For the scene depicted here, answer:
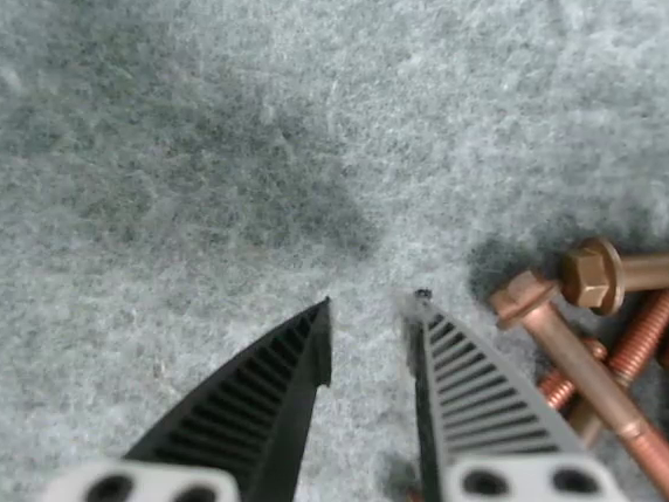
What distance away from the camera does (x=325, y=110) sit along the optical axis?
14.3cm

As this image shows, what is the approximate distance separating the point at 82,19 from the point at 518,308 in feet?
0.455

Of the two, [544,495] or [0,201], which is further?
[0,201]

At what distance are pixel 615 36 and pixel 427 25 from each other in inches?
2.00

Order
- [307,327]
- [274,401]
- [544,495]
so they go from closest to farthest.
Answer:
1. [544,495]
2. [274,401]
3. [307,327]

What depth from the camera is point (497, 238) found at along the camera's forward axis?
145mm

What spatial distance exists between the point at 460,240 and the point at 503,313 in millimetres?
23

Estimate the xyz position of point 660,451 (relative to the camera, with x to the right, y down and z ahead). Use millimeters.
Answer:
(81, 50, 131)

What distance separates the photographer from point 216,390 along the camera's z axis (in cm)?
10.1

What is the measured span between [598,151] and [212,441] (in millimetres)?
121

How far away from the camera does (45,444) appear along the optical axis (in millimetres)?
154

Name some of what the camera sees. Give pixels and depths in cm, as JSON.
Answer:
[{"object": "copper-coloured bolts", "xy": [580, 350], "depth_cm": 13.5}]

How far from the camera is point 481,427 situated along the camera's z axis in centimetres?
8.3

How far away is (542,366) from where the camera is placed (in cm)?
14.7

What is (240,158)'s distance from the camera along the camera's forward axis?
5.69 inches

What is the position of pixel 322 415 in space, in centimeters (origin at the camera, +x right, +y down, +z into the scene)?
(-0.3, 4.6, 15.0)

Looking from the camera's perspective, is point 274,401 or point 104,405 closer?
point 274,401

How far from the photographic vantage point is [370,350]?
14.8cm
